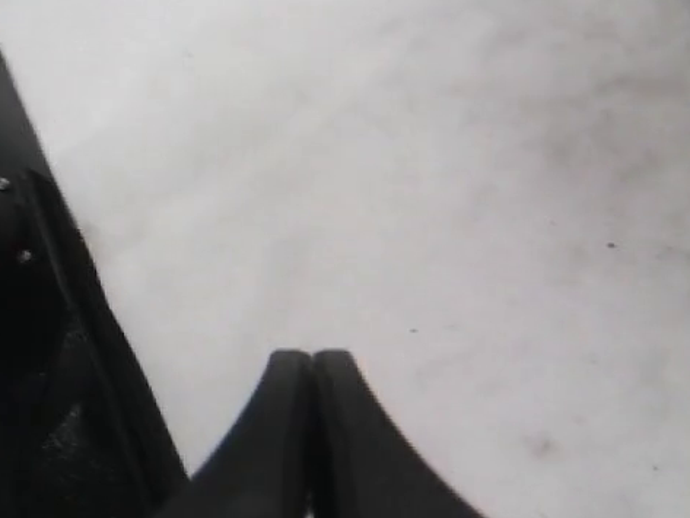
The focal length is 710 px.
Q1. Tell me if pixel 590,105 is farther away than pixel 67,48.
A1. no

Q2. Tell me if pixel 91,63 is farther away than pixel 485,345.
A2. yes

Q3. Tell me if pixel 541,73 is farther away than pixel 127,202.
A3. no

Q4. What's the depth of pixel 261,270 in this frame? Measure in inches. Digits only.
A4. 13.1

